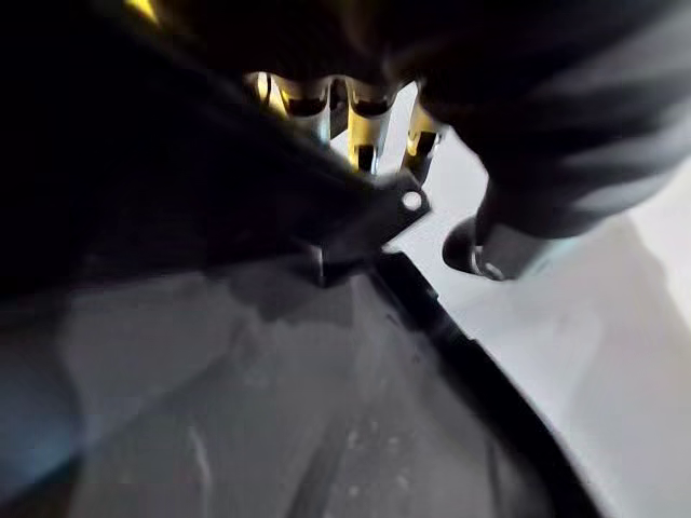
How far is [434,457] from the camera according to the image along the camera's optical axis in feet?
0.487

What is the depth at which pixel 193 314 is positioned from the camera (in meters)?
0.105

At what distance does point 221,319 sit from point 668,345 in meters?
0.572

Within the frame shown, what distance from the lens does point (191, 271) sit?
10.5 cm

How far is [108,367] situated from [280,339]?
7.3cm

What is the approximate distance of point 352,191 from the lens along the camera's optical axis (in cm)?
8.3

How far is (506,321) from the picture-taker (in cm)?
49.1

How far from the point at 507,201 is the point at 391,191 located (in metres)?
0.028

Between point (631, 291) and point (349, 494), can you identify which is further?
point (631, 291)

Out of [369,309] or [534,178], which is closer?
[534,178]

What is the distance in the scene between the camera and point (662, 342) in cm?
43.8

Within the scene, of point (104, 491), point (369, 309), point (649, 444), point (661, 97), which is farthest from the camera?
point (649, 444)

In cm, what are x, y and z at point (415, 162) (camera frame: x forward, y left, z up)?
(13.1, -2.4, 4.2)

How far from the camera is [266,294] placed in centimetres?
11.8

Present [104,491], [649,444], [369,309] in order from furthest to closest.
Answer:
[649,444]
[369,309]
[104,491]

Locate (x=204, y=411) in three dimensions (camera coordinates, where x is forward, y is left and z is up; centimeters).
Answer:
(9.5, 4.4, -4.2)

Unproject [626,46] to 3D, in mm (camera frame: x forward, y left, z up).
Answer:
(41, -34, 28)

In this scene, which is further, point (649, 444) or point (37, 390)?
point (649, 444)

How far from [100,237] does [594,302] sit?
0.557 m

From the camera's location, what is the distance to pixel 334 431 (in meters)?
0.118

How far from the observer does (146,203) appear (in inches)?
2.90

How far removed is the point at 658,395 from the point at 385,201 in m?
0.557

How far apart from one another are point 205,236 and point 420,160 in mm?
85
